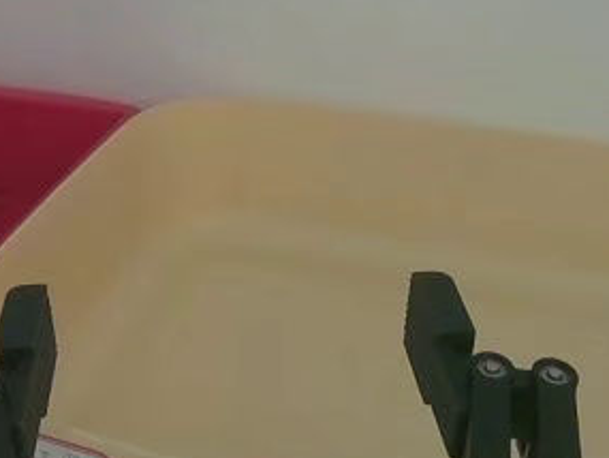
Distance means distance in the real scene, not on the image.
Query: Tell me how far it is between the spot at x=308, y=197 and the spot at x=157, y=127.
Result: 8.9 centimeters
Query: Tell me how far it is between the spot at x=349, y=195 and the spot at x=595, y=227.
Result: 11.9 centimeters
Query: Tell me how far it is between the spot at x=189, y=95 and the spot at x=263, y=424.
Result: 18.9 centimeters
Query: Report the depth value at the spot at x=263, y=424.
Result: 35.1 centimeters
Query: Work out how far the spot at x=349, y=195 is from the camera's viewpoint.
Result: 44.6 centimeters
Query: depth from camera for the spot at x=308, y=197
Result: 45.0 centimeters
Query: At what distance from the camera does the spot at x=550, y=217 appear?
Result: 43.0 centimeters
